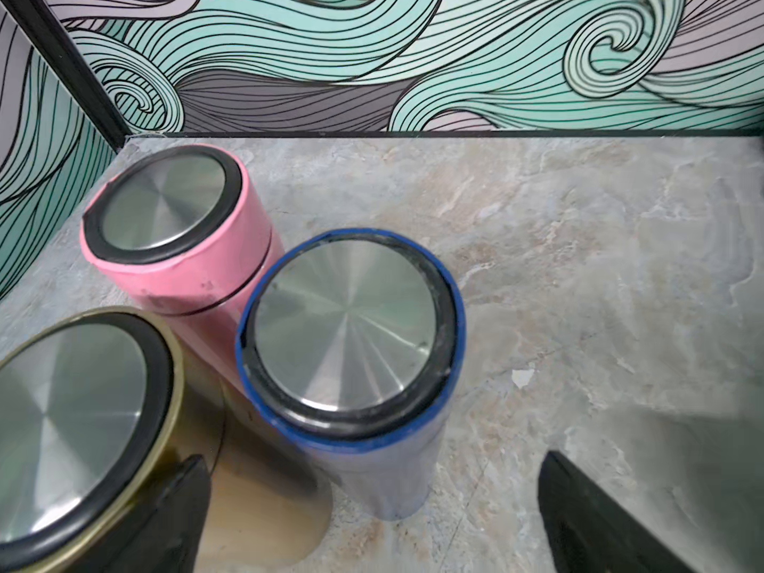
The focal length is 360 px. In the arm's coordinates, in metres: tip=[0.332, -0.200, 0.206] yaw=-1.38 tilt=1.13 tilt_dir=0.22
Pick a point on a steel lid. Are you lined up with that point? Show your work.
Steel lid: at (349, 345)
Spot straight below the gripper: (373, 462)
Error right in the image ≈ -0.005 m
Error up in the image ≈ 0.022 m
Image right, in the arm's axes = (cos(yaw), sin(yaw)) = (cos(-1.38), sin(-1.38)) = (0.190, -0.982)
Image up, in the arm's axes = (-sin(yaw), cos(yaw)) = (0.982, 0.190)
Move = error right × image right + error up × image up = -0.005 × (0.190, -0.982) + 0.022 × (0.982, 0.190) = (0.021, 0.009) m
New position = tip + move = (0.332, -0.200) + (0.021, 0.009) = (0.353, -0.191) m
Length of the move = √(0.021² + 0.009²) = 0.023 m
Lined up (within 0.02 m)? 0.023 ≥ 0.02, so no
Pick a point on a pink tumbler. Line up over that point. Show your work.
Pink tumbler: at (179, 236)
Spot straight below the gripper: (373, 462)
Error right in the image ≈ -0.065 m
Error up in the image ≈ 0.063 m
Image right, in the arm's axes = (cos(yaw), sin(yaw)) = (cos(-1.38), sin(-1.38)) = (0.190, -0.982)
Image up, in the arm's axes = (-sin(yaw), cos(yaw)) = (0.982, 0.190)
Move = error right × image right + error up × image up = -0.065 × (0.190, -0.982) + 0.063 × (0.982, 0.190) = (0.050, 0.076) m
New position = tip + move = (0.332, -0.200) + (0.050, 0.076) = (0.382, -0.124) m
Length of the move = √(0.050² + 0.076²) = 0.091 m
Lined up already (within 0.02 m)? 0.091 ≥ 0.02, so no
